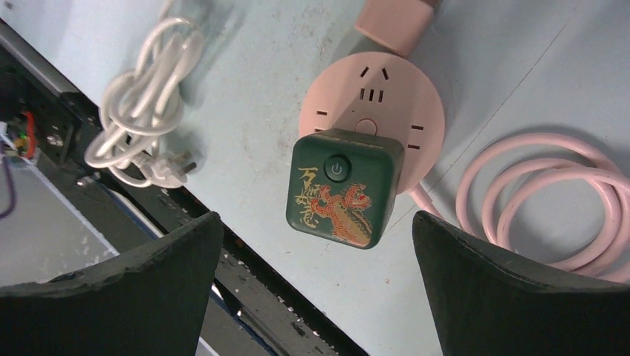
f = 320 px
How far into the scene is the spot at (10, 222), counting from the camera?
About 46.2 cm.
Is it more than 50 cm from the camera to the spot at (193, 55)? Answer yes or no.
No.
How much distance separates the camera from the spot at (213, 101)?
About 29.2 cm.
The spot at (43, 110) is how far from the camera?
About 36.5 cm.
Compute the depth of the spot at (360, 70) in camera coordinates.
About 21.0 cm.
